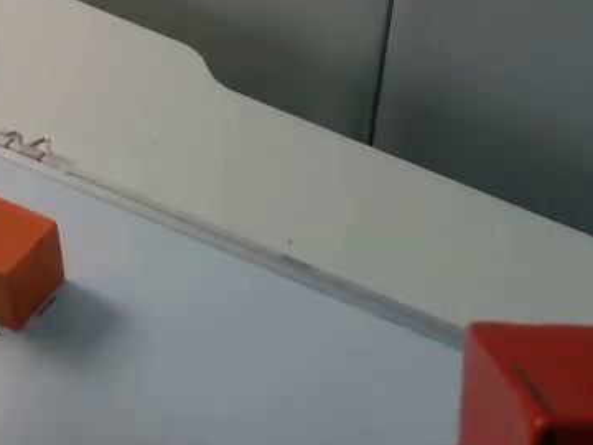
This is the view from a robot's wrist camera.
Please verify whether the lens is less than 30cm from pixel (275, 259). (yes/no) no
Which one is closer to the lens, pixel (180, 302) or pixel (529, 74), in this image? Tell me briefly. Of pixel (180, 302) and pixel (529, 74), the lower depth value goes to pixel (180, 302).
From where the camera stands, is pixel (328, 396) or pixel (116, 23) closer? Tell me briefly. Measured from the camera, the closer of pixel (328, 396) and pixel (116, 23) is pixel (328, 396).
